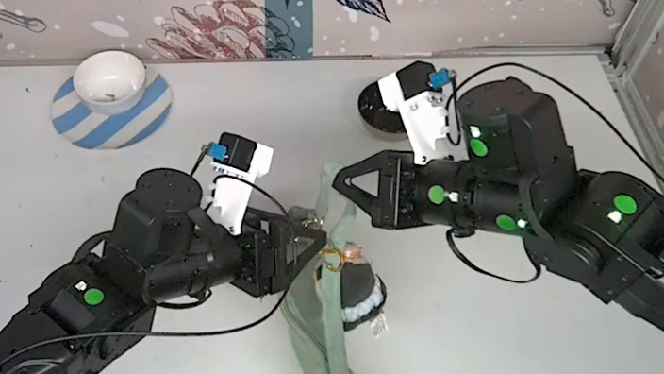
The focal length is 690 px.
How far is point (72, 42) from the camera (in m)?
1.252
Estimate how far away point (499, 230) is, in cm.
55.6
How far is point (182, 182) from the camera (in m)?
0.590
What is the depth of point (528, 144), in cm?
49.3
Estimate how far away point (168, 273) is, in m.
0.605
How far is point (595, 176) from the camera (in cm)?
53.0
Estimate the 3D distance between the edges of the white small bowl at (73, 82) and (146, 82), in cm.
12.0
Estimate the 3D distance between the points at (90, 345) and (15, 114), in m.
0.729
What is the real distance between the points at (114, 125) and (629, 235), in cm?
82.9
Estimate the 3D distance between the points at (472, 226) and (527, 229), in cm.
6.4
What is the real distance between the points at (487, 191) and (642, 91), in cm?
86.7
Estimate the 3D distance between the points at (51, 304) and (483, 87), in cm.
38.2
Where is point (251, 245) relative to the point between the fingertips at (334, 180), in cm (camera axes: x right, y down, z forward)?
-8.2, 5.5, -4.6
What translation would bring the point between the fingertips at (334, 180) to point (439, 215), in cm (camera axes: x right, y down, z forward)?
7.9, 2.1, -9.8
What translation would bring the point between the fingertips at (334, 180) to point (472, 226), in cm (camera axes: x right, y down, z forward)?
10.2, 2.7, -11.2
